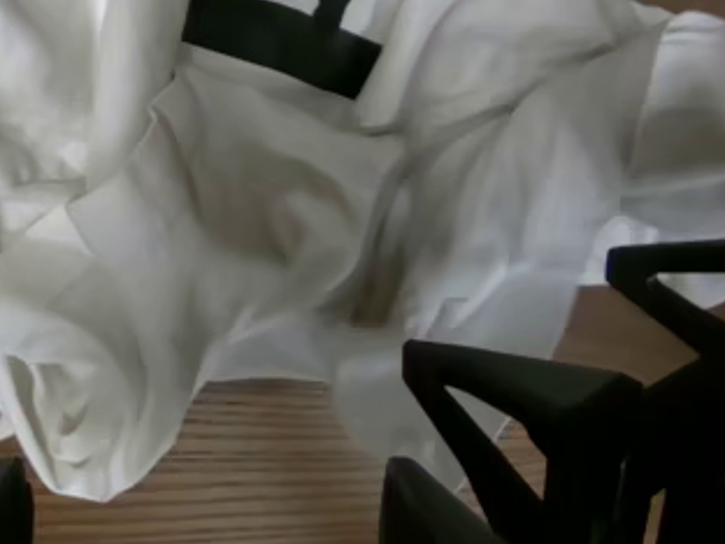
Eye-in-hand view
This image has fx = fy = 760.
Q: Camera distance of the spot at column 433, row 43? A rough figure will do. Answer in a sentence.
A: The spot at column 433, row 43 is at a depth of 27 centimetres.
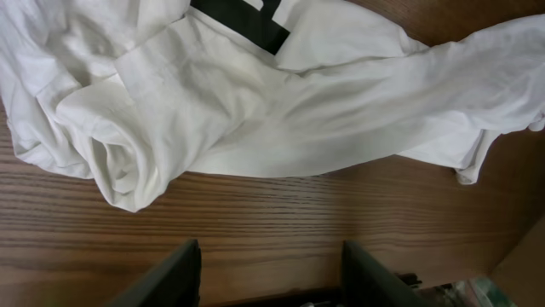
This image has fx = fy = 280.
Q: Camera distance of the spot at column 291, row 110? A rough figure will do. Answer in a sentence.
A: The spot at column 291, row 110 is at a depth of 24 centimetres.
